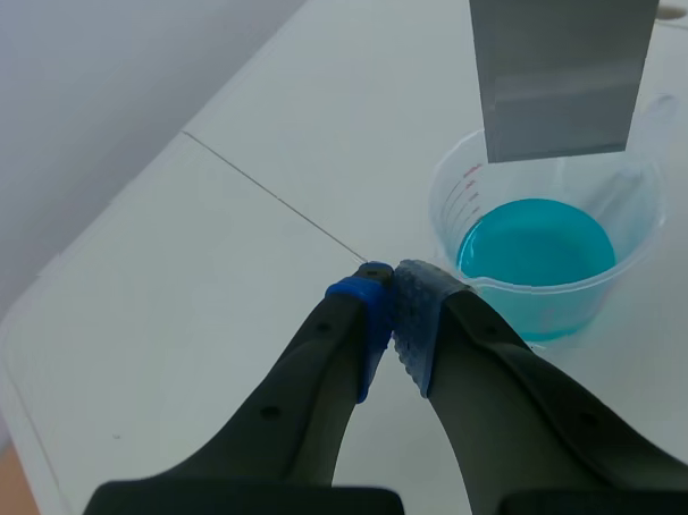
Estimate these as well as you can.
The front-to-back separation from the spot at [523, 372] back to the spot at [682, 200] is 6.9 inches.
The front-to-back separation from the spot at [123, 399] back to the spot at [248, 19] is 9.9 inches.
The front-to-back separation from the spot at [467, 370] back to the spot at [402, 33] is 12.2 inches.
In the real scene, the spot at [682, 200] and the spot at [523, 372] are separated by 9.6 inches, point to point.
